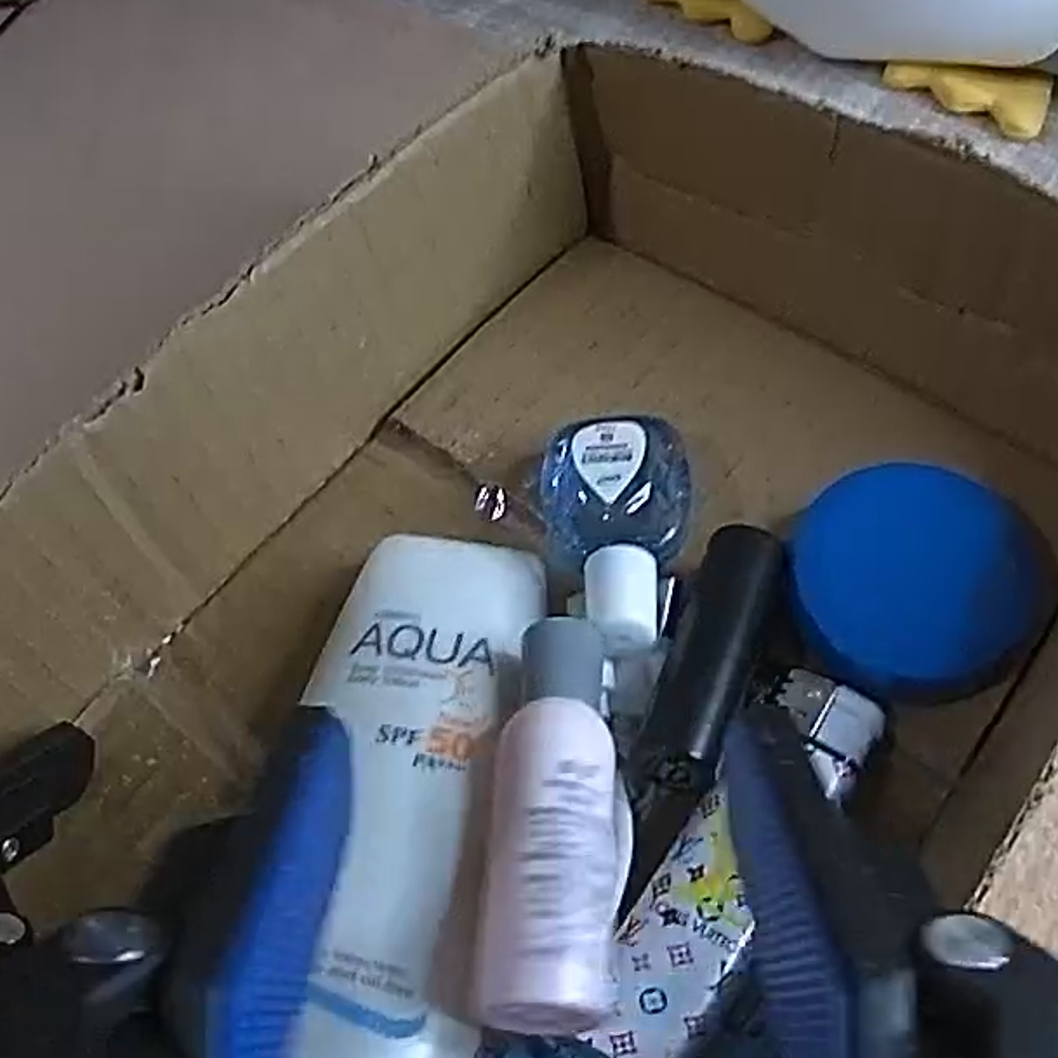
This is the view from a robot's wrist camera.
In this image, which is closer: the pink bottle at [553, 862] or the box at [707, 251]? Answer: The pink bottle, I think.
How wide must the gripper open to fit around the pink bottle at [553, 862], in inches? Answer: About 0.9 inches.
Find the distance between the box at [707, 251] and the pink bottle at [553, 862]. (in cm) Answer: roughly 16.5 centimeters
